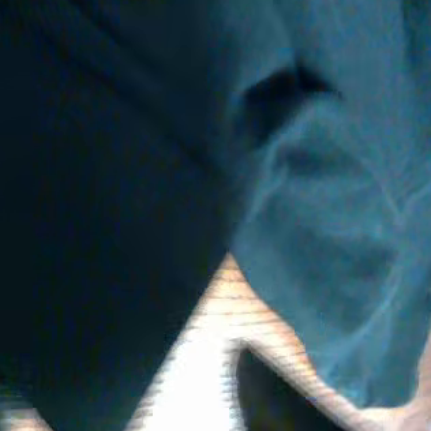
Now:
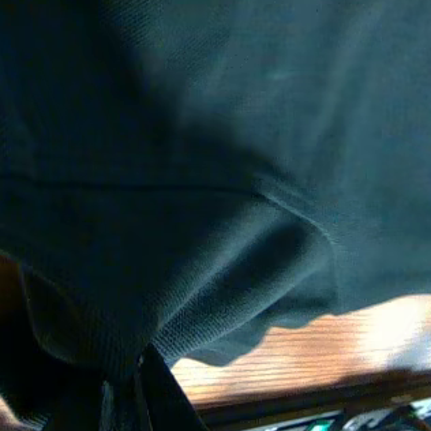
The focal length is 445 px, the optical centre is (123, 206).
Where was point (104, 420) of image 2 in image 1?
on the gripper
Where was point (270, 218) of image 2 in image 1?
out of view
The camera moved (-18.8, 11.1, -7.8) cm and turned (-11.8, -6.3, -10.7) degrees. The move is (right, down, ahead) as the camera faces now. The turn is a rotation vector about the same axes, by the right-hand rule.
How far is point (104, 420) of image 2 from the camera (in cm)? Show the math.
Match in image 1: it moves with the camera, so can't triangulate
Estimated depth ≈ 6.8 cm
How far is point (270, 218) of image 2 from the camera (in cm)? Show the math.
Match in image 1: out of view, so can't triangulate
Estimated depth ≈ 19.1 cm
